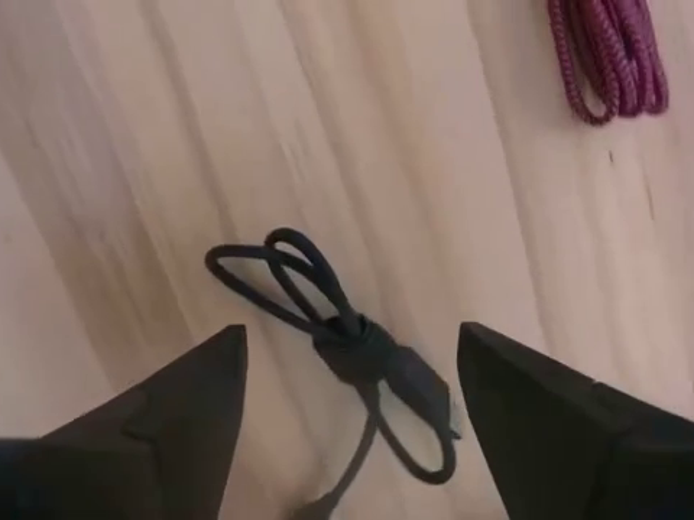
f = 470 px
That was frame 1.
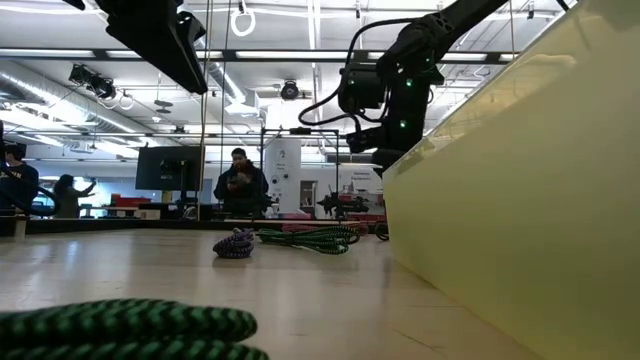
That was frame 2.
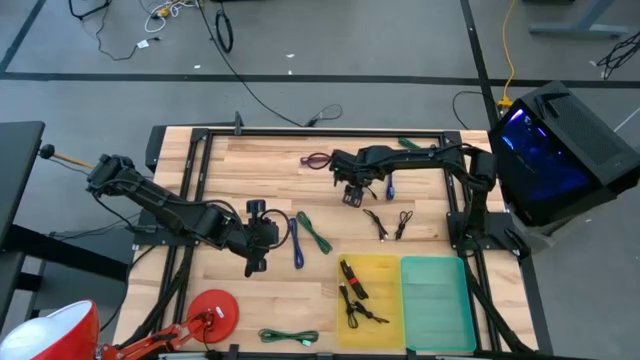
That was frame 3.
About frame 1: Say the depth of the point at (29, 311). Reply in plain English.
The depth is 13 cm.
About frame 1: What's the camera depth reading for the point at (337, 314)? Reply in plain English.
Approximately 15 cm.
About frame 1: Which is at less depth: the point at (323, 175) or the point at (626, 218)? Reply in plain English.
the point at (323, 175)
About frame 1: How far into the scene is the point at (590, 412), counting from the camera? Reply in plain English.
Somewhere near 7 cm.
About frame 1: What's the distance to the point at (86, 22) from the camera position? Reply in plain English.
12 cm, roughly.
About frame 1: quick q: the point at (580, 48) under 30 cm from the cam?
Yes
